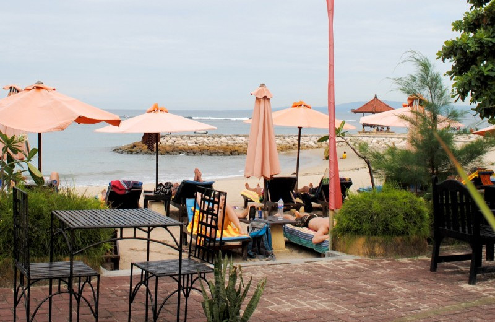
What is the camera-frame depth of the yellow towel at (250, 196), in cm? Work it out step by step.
Edge pixels: (240, 191), (259, 200)
Physical size parallel to the image plane ~ 43.9 cm
Size in the image = sqrt((259 - 240)**2 + (200 - 191)**2) = 21 px
Focal length ~ 570 px
Depth = focal length * physical size / size in the image = 570 * 43.9 / 21 = 1191.6 cm
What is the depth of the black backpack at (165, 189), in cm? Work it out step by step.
Edge pixels: (154, 190), (173, 190)
Physical size parallel to the image plane ~ 34.6 cm
Size in the image = 173 - 154 = 19 px
Depth = focal length * physical size / size in the image = 570 * 34.6 / 19 = 1038.0 cm
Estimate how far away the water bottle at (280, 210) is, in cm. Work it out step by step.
Edge pixels: (280, 197), (279, 219)
Physical size parallel to the image plane ~ 32.2 cm
Size in the image = sqrt((280 - 279)**2 + (219 - 197)**2) = 22 px
Depth = focal length * physical size / size in the image = 570 * 32.2 / 22 = 834.3 cm
